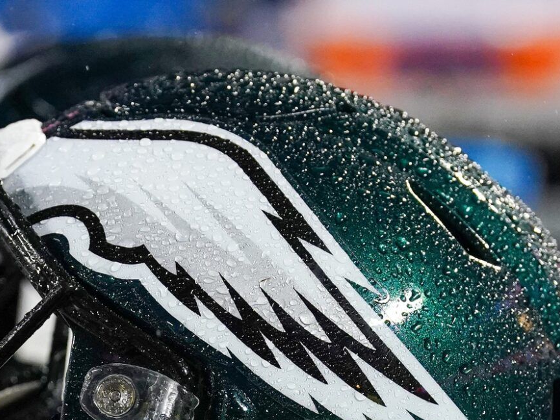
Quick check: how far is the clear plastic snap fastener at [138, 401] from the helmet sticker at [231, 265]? 5.7 centimeters
